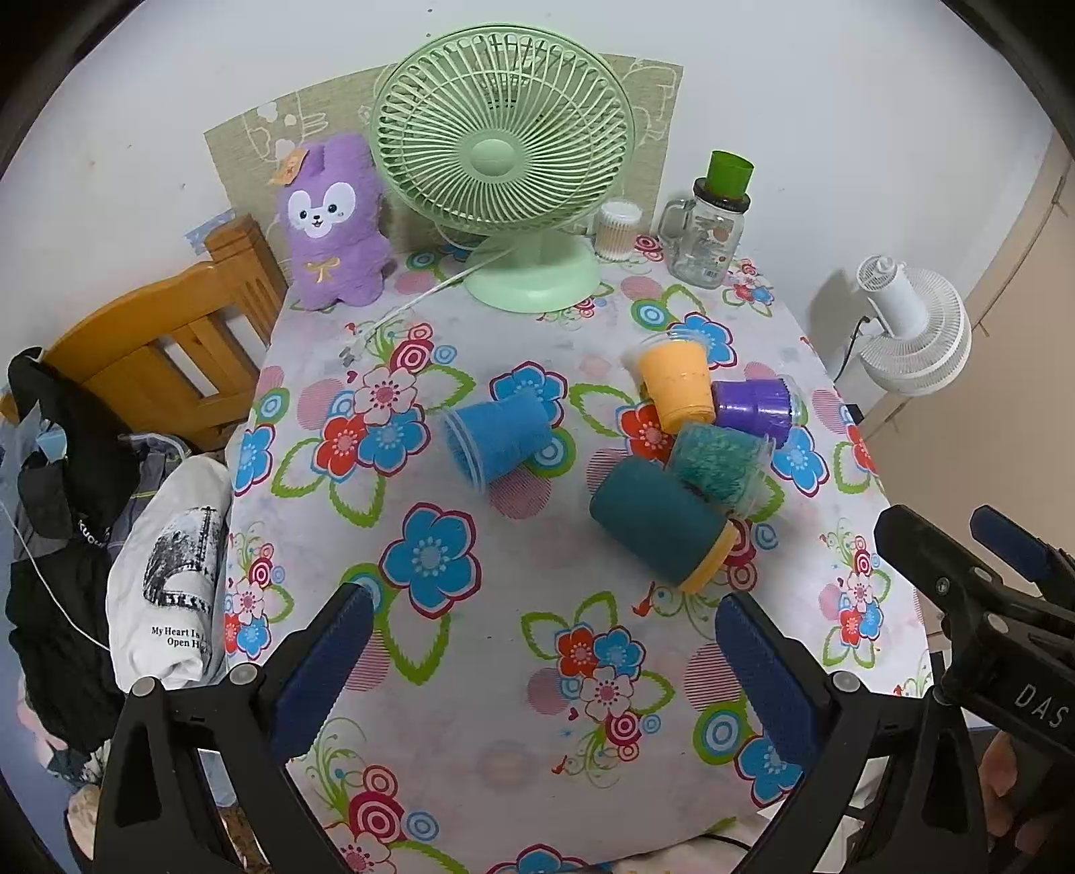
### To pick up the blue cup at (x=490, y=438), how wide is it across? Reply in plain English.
2.3 in wide.

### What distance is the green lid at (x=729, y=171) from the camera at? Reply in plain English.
About 13.4 in.

